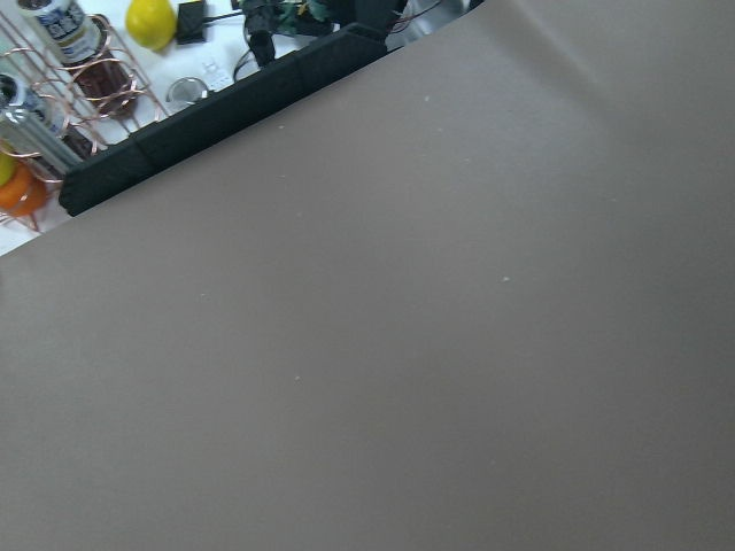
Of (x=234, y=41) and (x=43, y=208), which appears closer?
(x=43, y=208)

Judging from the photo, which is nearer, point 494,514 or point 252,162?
point 494,514

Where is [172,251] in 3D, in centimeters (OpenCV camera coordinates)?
(-19.1, -2.6, 52.3)

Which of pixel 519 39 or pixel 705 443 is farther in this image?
pixel 519 39

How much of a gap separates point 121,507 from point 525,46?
0.608 m

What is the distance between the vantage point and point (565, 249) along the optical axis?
20.04 inches

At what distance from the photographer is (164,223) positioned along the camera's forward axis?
1.755ft

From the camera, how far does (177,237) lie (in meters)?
0.529

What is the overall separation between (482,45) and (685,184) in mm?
260

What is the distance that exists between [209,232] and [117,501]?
252mm

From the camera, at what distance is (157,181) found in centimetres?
55.2

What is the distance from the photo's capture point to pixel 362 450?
1.478 feet

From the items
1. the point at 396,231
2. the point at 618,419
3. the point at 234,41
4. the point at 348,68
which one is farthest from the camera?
the point at 234,41

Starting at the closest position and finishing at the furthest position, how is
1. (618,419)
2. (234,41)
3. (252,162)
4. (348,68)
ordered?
(618,419) < (252,162) < (348,68) < (234,41)

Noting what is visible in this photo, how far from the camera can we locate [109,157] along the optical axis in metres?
0.528

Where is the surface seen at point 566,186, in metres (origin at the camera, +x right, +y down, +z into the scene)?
(0.198, -0.092, 0.532)

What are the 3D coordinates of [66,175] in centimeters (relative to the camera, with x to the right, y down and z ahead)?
(-29.6, -10.2, 52.3)

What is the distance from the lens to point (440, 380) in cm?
46.9

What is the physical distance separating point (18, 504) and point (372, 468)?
0.299m

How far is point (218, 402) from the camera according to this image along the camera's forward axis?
1.542 feet

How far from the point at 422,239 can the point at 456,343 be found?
0.108 m

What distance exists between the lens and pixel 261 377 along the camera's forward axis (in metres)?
0.476

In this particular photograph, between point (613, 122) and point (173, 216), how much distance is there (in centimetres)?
46.2
